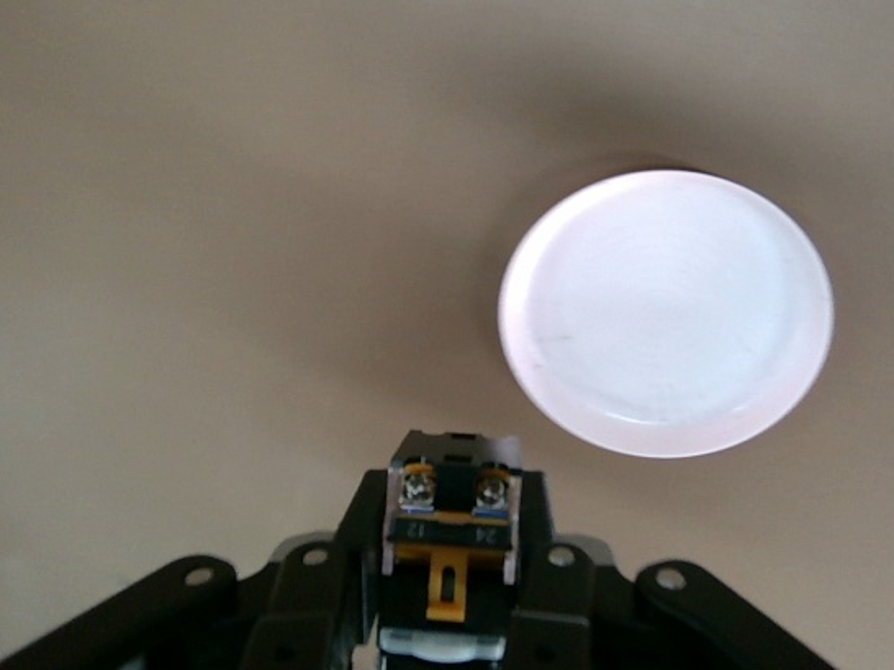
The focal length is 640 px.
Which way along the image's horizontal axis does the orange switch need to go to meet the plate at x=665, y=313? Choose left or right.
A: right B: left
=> A
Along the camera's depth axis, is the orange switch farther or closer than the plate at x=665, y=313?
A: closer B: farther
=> A
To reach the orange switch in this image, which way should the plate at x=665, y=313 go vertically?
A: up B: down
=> B
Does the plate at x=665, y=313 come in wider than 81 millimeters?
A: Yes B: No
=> A
